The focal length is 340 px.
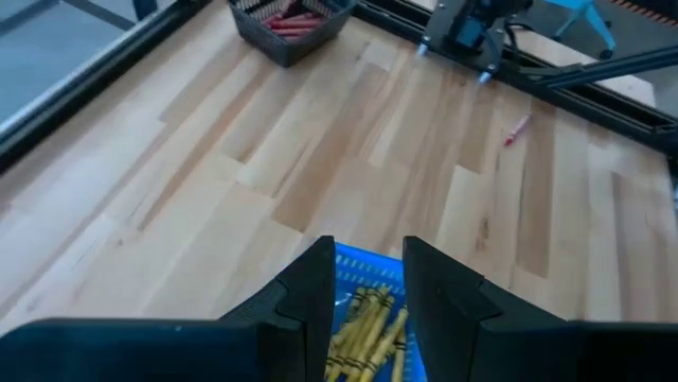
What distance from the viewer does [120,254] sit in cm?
30.4

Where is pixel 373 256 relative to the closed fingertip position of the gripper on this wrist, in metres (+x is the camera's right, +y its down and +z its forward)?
(0.017, 0.033, 0.180)

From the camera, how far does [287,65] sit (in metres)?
0.458

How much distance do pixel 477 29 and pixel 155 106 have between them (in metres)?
0.447

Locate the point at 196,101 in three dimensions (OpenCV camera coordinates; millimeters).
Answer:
(-171, -110, 405)

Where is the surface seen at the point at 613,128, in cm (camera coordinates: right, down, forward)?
(43.3, -10.3, 53.8)

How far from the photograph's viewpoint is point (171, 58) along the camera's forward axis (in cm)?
43.0

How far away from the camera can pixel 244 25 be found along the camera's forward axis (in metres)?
0.444

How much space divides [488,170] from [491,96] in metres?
0.146

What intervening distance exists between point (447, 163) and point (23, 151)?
1.492 feet

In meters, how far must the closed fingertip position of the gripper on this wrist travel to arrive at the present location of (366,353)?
0.217

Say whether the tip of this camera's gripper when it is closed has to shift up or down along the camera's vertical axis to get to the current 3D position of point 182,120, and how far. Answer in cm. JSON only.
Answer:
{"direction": "up", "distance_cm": 10.2}

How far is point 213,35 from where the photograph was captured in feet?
1.528

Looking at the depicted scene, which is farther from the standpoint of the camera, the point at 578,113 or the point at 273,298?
the point at 578,113

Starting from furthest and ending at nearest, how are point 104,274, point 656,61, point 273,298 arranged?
point 656,61
point 104,274
point 273,298

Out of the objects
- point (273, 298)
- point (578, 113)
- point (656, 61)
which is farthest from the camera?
point (578, 113)

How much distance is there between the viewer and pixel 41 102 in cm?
34.6

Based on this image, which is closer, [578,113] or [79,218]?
[79,218]

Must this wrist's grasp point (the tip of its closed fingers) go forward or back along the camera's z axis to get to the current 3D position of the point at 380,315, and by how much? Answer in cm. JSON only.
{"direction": "forward", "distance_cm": 20.2}

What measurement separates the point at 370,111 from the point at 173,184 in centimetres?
25.4

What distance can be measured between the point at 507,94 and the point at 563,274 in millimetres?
285

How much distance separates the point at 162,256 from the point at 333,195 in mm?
177

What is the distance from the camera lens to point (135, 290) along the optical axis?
293 mm

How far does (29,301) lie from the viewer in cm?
27.3

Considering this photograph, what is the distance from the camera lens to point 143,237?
31.6cm

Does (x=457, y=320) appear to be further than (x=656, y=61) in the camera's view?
No

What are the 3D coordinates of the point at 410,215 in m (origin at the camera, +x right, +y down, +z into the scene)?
(0.078, 0.025, 0.387)
